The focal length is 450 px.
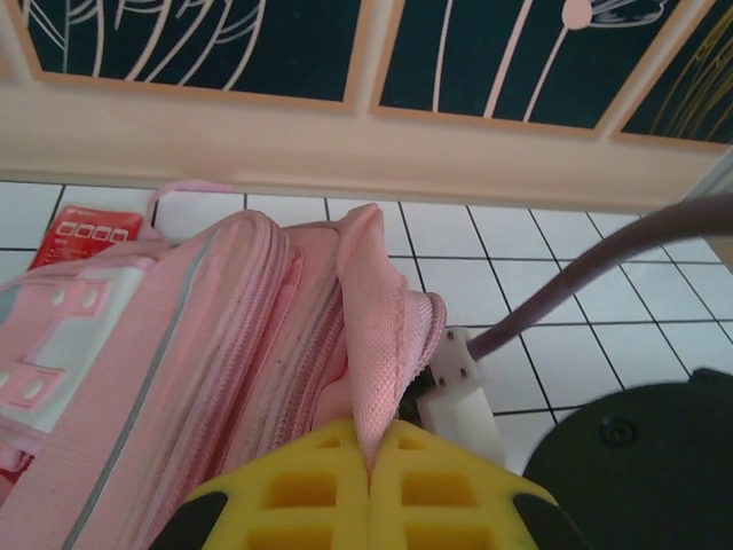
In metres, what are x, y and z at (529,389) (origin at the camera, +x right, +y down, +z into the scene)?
(0.170, 0.115, 0.465)

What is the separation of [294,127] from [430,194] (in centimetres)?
21.3

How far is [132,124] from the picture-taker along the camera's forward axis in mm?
508

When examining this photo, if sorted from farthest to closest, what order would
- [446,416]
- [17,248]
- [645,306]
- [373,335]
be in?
[645,306], [17,248], [446,416], [373,335]

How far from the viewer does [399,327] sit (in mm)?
89

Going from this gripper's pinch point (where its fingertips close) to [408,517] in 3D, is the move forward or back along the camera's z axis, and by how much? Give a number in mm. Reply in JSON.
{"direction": "back", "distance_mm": 35}

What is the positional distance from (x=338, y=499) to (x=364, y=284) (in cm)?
4.3

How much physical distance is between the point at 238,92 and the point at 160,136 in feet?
0.360

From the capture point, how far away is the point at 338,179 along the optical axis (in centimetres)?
61.6

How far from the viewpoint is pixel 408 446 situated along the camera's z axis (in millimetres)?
80

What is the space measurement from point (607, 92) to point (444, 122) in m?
0.213

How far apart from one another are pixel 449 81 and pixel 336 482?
539 millimetres

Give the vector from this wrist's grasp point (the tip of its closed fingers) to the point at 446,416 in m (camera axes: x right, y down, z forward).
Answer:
(0.029, 0.017, 0.074)

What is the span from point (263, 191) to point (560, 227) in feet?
1.365

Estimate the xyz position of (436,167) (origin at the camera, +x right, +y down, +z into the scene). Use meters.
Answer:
(0.100, -0.152, 0.627)

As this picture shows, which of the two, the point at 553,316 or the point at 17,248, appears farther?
the point at 553,316

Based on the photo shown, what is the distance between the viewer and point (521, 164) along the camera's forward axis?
64.5cm

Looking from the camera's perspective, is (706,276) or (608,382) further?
(706,276)

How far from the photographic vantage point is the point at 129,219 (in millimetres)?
492

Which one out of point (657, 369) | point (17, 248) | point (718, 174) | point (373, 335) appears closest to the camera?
point (373, 335)

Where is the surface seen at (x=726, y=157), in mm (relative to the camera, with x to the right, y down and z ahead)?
(559, -185, 692)

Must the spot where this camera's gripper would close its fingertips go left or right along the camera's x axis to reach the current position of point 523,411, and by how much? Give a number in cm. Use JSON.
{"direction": "right", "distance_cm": 15.7}

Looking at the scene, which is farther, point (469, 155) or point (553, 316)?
point (469, 155)

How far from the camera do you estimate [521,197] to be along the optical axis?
68.7 centimetres

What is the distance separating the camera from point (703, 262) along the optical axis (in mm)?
666

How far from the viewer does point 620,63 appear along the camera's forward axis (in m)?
0.544

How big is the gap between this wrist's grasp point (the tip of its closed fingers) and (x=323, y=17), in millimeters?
469
